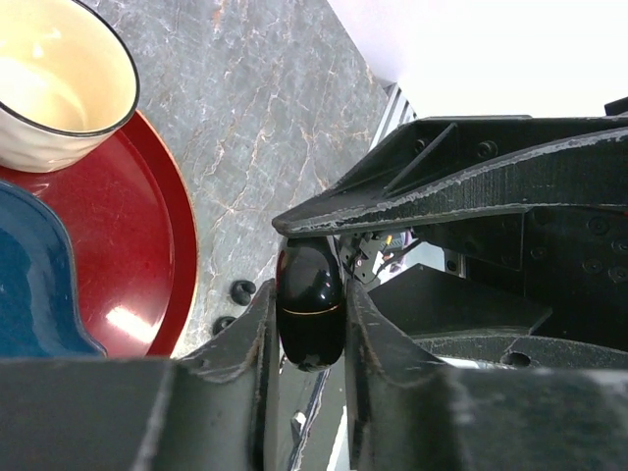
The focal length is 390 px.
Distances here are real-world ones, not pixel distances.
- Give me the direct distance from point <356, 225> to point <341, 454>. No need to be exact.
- approximately 41 cm
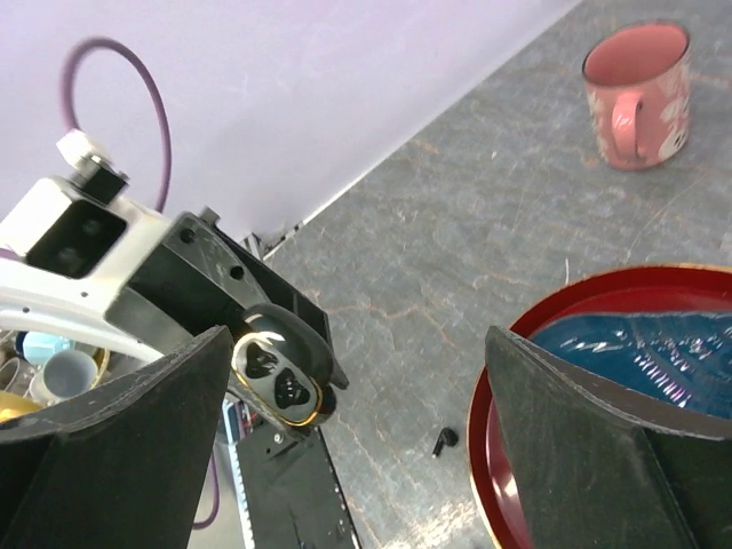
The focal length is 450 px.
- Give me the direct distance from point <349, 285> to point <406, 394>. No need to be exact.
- approximately 19 cm
